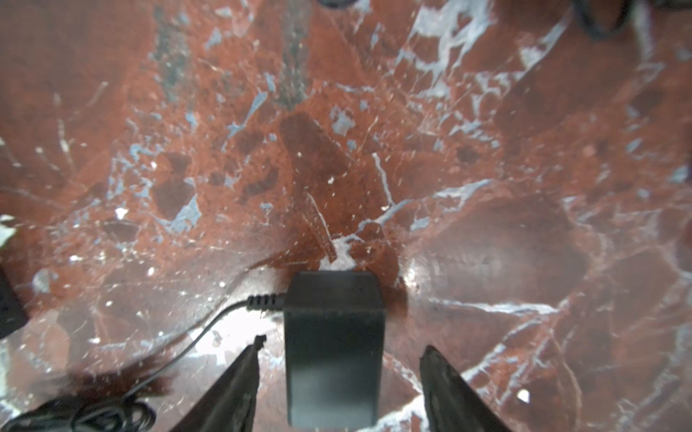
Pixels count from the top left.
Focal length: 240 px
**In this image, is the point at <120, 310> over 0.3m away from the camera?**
No

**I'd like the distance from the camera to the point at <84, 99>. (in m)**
0.086

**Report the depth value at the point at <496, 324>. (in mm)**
111

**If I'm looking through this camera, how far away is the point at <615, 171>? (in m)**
0.094

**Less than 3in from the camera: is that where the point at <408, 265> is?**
No

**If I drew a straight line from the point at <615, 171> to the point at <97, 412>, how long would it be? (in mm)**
236

